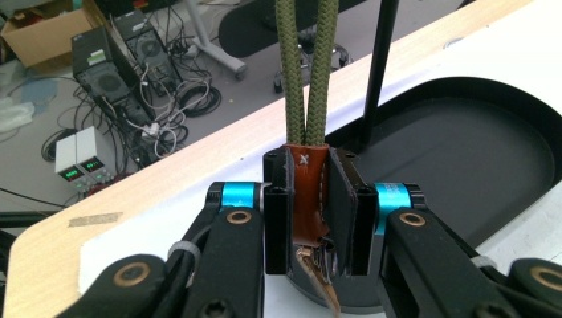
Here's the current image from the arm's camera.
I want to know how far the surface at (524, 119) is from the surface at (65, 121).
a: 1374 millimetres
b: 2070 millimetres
b
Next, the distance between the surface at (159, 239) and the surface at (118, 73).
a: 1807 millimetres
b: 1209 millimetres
b
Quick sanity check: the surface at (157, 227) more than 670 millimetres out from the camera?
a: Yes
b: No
b
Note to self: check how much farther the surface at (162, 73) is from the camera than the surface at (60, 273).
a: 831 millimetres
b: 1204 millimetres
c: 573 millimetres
b
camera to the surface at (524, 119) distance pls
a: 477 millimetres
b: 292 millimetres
b
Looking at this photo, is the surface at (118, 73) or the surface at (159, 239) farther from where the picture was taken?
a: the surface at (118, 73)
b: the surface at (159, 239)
a
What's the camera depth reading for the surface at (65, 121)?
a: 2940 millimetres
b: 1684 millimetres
b
